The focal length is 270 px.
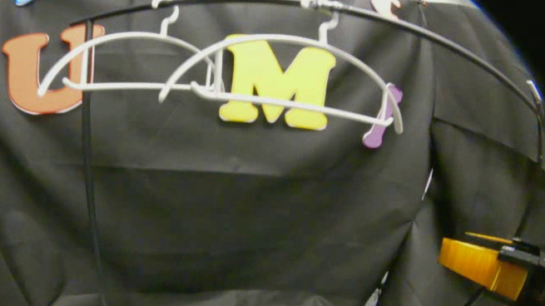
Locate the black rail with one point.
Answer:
(435, 37)

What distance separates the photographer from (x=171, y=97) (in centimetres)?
62.1

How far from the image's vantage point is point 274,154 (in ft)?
2.532

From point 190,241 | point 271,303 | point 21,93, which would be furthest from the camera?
point 271,303

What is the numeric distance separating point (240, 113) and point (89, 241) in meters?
0.665

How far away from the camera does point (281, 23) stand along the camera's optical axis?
2.194 feet

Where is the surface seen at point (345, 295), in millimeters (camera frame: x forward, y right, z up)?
(972, 374, -639)

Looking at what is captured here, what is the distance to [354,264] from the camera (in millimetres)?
906

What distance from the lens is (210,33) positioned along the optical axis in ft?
2.035

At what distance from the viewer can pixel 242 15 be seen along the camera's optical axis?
63.1 cm

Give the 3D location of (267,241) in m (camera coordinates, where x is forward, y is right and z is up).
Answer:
(0.869, -0.005, -0.338)

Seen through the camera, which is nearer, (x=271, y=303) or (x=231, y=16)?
(x=231, y=16)

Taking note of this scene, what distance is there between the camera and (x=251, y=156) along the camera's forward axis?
749mm

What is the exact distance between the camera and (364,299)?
992 millimetres

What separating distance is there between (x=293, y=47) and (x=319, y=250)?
73.6 centimetres

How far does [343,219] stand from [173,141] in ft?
1.995

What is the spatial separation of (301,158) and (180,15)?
55.4cm

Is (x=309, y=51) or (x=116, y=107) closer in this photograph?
(x=116, y=107)
